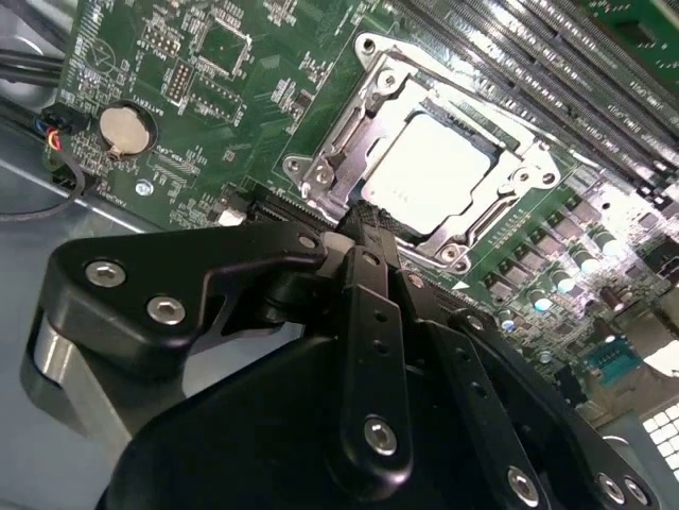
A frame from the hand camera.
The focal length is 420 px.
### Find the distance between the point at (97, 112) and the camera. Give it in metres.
0.172 m

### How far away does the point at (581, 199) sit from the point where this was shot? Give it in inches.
7.1 in

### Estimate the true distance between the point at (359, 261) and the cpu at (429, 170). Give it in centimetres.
7.1 cm

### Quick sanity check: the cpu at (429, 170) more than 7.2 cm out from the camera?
yep

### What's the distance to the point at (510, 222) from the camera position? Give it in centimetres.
19.2 cm

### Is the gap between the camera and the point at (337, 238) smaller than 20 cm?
yep

